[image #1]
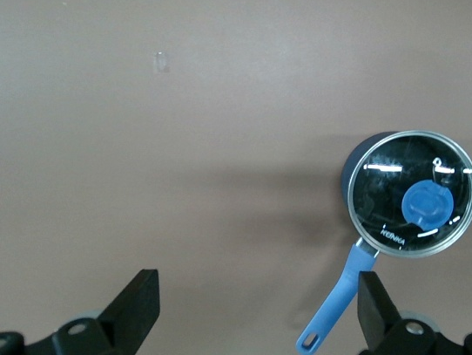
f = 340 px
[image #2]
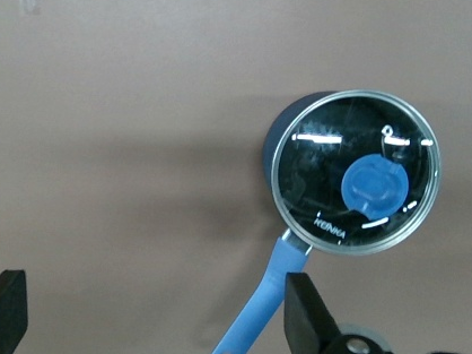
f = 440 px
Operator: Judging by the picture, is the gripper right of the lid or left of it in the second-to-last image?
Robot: Left
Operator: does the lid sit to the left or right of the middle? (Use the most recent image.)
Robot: Right
